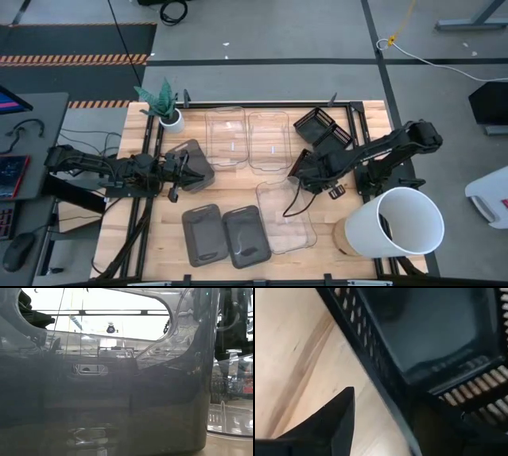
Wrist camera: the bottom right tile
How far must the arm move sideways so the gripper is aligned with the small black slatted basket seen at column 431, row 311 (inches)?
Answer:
Right by 1.5 in.
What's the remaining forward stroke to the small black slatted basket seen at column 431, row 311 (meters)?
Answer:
0.062 m.
